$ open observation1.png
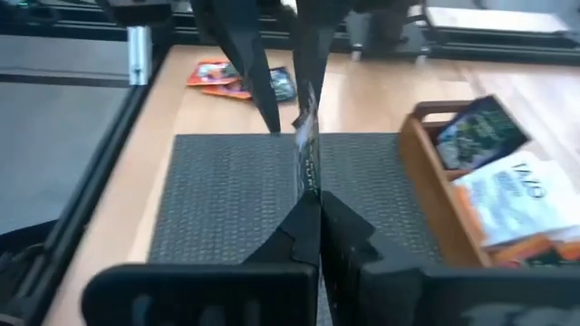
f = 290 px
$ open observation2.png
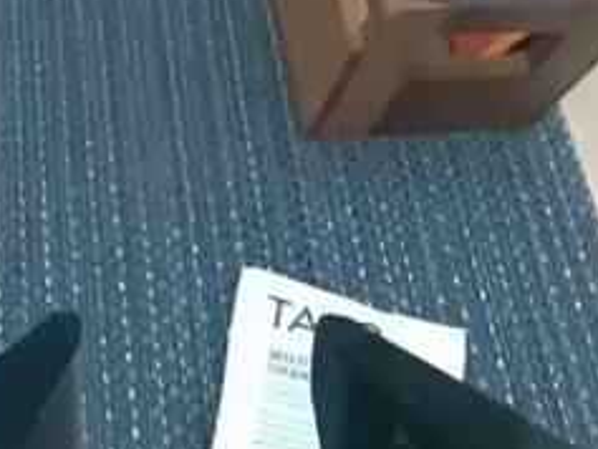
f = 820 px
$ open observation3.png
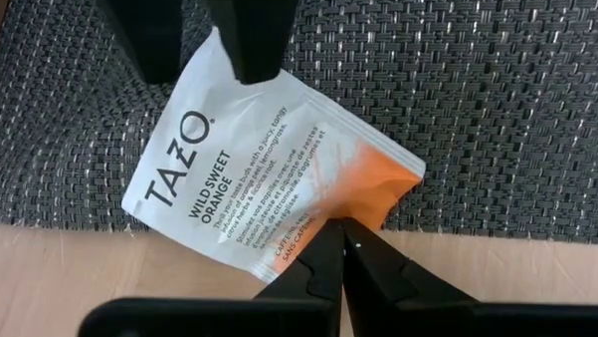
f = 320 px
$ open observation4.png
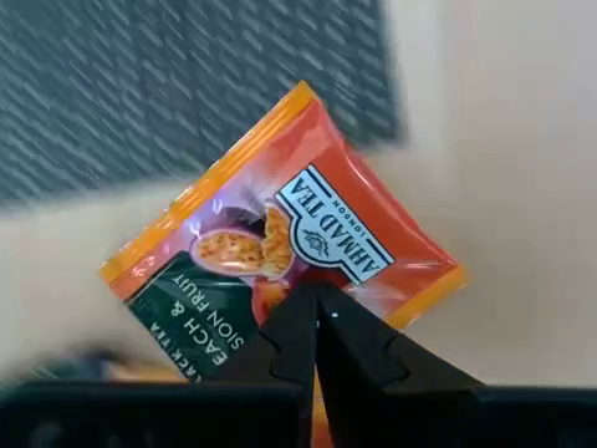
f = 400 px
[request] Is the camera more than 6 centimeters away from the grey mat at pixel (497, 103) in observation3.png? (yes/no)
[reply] yes
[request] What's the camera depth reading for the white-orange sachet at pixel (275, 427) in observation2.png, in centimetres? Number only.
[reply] 21.6
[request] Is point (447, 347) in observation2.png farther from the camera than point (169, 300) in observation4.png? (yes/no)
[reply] yes
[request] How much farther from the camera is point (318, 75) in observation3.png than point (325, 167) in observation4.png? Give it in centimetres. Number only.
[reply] 2.3
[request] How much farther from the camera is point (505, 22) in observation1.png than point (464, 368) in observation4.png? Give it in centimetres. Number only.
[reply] 44.7
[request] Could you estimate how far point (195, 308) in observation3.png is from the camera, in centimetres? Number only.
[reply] 3.4
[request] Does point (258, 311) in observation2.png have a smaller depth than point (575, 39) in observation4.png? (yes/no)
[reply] no
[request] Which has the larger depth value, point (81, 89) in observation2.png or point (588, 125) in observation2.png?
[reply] point (588, 125) in observation2.png
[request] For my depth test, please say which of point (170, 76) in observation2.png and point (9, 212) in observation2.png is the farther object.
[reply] point (170, 76) in observation2.png
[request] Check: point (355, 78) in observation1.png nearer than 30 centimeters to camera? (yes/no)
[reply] no
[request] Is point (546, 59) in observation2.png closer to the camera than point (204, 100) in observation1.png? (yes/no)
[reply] yes
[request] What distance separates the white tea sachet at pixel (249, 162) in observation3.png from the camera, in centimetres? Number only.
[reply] 11.0
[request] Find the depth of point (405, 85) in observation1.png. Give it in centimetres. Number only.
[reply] 44.1
